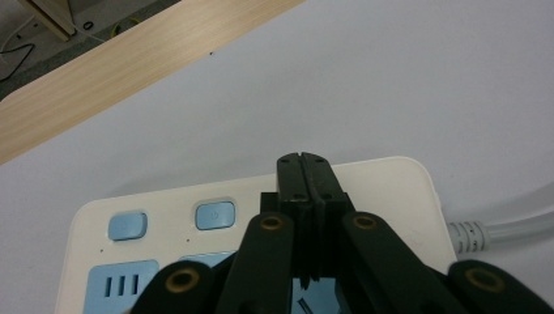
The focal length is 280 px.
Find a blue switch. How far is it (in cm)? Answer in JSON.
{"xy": [130, 223], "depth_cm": 12.8}
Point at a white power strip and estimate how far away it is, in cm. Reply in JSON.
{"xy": [387, 185], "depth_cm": 11.6}
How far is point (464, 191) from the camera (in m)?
0.14
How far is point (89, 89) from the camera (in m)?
0.24
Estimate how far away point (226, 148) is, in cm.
17.1
